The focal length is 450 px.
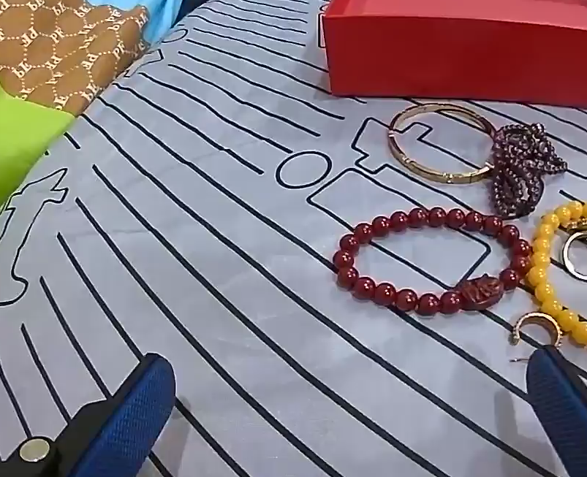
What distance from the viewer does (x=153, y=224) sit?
19.8 centimetres

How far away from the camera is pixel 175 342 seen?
155 millimetres

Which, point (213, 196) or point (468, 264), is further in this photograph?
point (213, 196)

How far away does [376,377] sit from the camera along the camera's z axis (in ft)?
0.445

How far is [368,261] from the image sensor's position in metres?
0.167

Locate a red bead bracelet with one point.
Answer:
(428, 261)

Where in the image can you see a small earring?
(537, 330)

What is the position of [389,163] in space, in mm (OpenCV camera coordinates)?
(44, -34, 202)

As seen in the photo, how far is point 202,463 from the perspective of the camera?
0.407ft

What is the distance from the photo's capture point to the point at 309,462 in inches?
4.73

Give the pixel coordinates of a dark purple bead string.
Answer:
(526, 173)

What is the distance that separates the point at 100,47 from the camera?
1.110 ft

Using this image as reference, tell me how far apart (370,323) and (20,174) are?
10.36 inches

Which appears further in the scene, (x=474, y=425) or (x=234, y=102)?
(x=234, y=102)

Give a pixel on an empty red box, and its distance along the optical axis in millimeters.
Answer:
(523, 71), 203 millimeters

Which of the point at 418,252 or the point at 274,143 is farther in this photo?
the point at 274,143

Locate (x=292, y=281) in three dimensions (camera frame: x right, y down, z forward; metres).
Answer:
(-0.001, 0.016, 0.166)

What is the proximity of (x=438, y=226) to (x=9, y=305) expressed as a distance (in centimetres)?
19.4

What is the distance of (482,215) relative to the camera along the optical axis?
16.7 centimetres

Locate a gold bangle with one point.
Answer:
(438, 147)

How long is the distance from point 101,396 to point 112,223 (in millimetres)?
88
